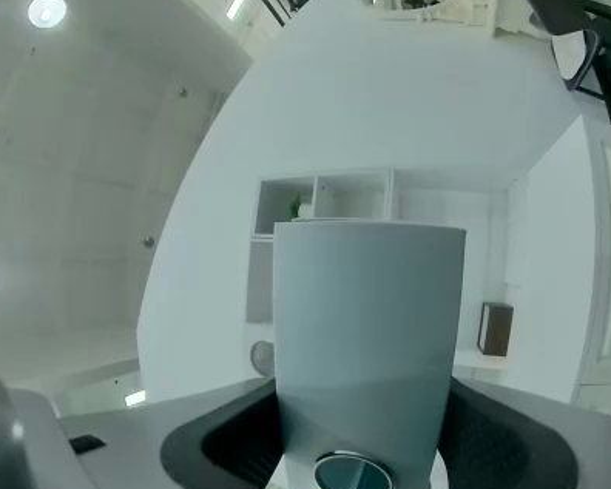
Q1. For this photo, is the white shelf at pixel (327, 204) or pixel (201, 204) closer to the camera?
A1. the white shelf at pixel (327, 204)

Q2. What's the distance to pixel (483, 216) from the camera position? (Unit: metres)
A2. approx. 0.828 metres

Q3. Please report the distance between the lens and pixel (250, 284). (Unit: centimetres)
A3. approx. 110.1 centimetres

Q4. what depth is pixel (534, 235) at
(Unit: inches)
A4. approx. 20.0 inches

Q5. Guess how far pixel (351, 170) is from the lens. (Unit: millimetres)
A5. approx. 902 millimetres

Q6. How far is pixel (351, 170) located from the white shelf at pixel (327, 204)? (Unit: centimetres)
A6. approx. 21.9 centimetres

